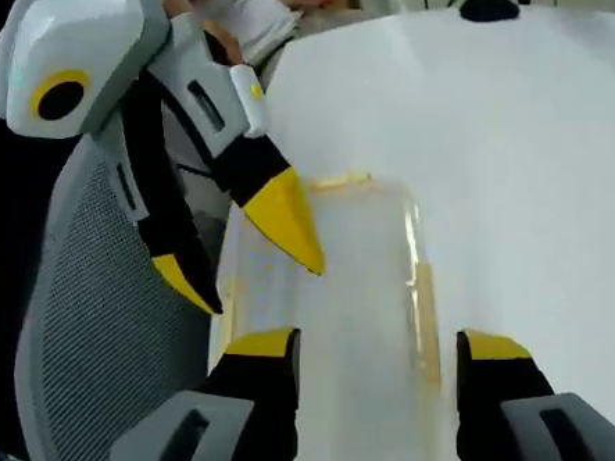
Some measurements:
shallower of the spot at [478, 302] and the spot at [361, 70]: spot at [478, 302]
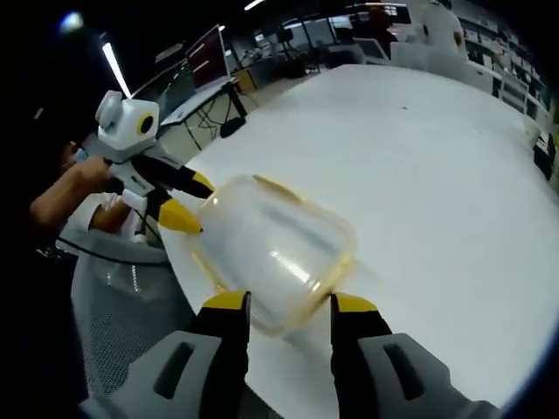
shallower of the spot at [210, 98] and the spot at [140, 144]: spot at [140, 144]
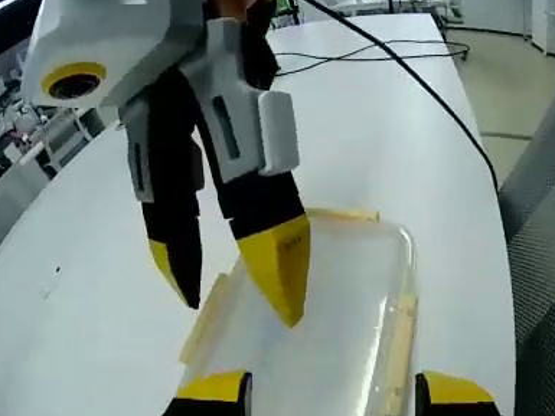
shallower of the spot at [372, 390] and the spot at [240, 239]: spot at [240, 239]
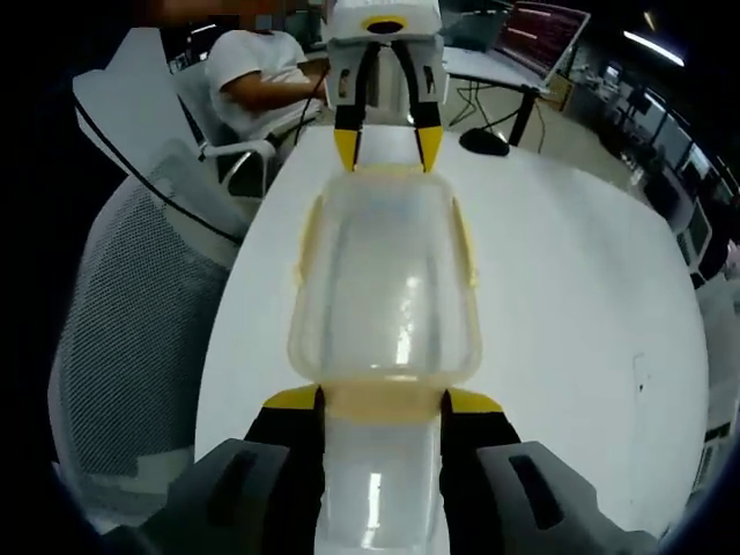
shallower of the spot at [219, 217] and the spot at [542, 415]: spot at [542, 415]
